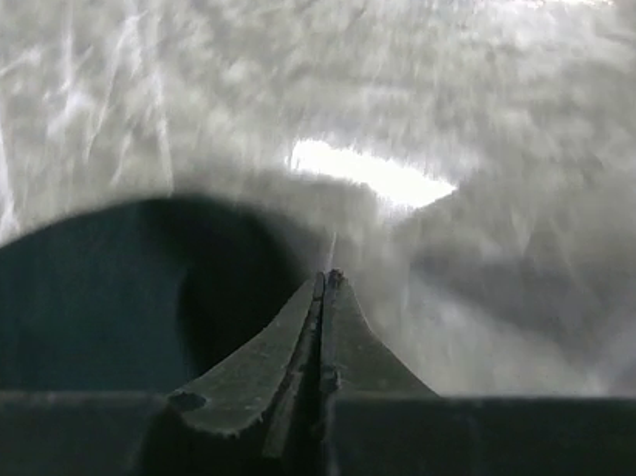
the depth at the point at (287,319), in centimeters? 11.5 cm
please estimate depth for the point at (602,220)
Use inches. 4.8 in
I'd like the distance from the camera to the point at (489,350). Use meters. 0.150 m
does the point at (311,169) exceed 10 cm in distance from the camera yes
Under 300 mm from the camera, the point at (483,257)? yes
